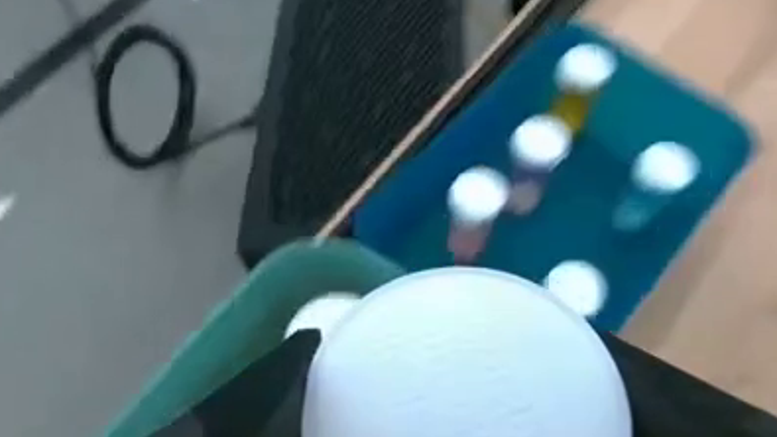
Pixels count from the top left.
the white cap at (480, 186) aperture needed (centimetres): 3
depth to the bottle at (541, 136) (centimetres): 32
